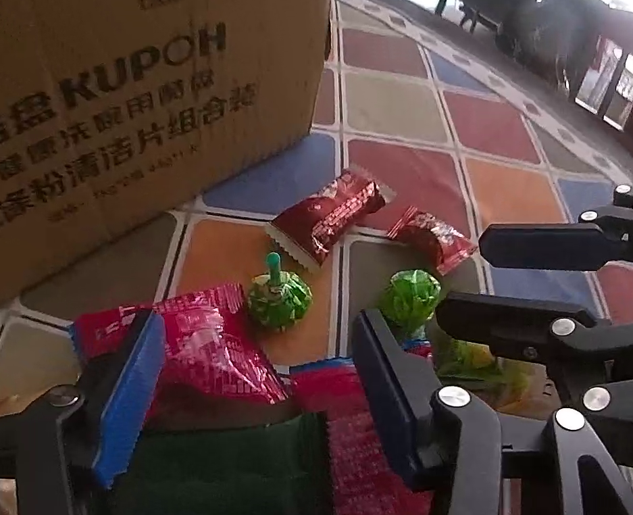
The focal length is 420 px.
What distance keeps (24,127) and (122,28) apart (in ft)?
0.147

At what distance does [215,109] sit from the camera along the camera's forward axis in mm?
161

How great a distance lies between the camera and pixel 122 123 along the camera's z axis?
0.132 meters

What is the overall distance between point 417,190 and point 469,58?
186mm

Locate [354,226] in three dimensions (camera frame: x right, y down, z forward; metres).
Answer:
(0.019, -0.015, 0.205)

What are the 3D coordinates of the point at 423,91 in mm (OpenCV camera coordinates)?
(81, -117, 279)

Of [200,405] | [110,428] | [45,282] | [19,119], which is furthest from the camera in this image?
[45,282]

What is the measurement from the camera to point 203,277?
17.9cm

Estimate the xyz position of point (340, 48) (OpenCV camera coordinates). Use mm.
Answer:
(23, -162, 298)

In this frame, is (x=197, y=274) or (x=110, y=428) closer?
(x=110, y=428)

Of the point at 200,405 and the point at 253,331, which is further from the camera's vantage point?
the point at 253,331

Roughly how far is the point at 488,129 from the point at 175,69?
220mm

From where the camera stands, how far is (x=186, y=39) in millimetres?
123

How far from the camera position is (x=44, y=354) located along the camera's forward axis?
0.146 m

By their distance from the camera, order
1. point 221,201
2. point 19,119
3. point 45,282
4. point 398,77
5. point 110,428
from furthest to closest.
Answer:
point 398,77 > point 221,201 > point 45,282 > point 19,119 > point 110,428

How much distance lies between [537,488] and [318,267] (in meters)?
0.131

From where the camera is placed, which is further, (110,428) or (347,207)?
(347,207)

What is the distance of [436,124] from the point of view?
26.0 centimetres

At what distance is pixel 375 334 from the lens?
0.342 feet

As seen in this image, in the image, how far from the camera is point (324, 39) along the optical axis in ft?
0.570

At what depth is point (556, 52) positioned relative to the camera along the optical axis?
0.445 meters

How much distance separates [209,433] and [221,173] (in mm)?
123

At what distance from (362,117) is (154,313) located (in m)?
0.192
